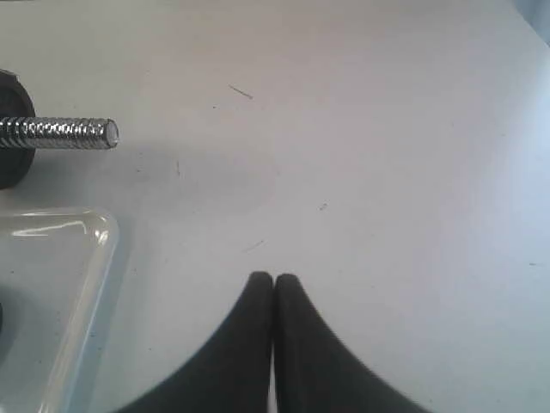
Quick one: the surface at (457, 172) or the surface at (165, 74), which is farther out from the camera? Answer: The surface at (165, 74).
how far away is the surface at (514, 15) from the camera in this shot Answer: Around 52.0 cm.
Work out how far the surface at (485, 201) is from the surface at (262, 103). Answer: Around 22.4 cm.
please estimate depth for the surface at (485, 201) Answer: Around 32.0 cm.
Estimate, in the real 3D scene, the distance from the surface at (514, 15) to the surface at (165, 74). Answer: Around 42.5 cm.
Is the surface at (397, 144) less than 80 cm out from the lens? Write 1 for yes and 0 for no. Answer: 1
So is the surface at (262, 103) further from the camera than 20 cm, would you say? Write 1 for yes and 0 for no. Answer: 1
